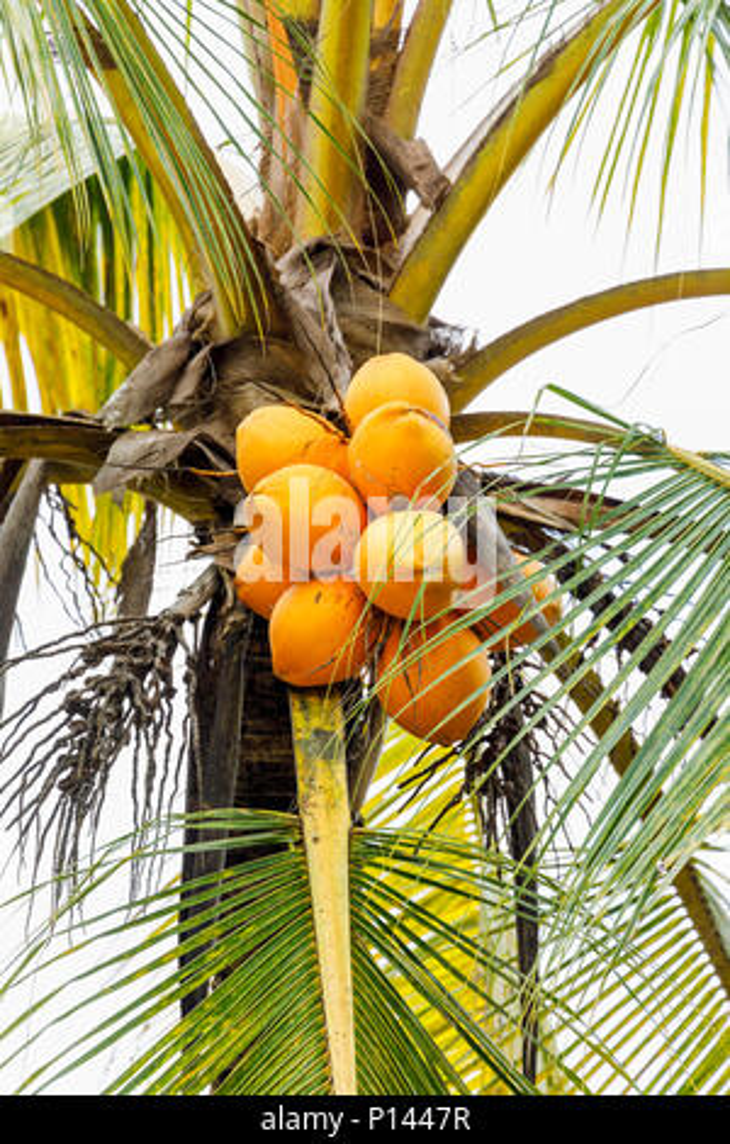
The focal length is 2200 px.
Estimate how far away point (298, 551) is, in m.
3.583
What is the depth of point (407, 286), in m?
4.227
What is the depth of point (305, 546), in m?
3.574
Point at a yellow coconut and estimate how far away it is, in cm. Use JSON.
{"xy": [305, 519], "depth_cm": 355.0}
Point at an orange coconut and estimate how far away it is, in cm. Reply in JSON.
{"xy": [434, 680], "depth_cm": 355.0}
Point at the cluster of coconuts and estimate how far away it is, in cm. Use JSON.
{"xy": [371, 553], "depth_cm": 340.1}
